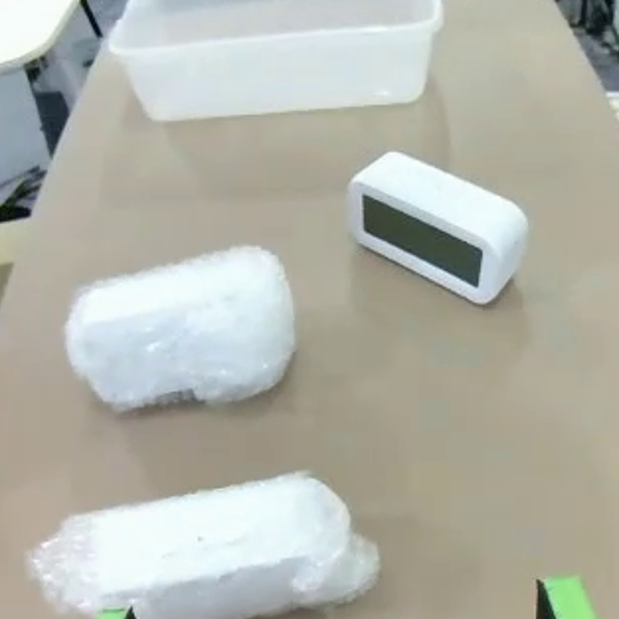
how long is the clock
(Unit: inches) Just the number. Answer: 5.5
At what distance from the camera does the clock appear? (Unit: inches) Just the number. Answer: 20.0
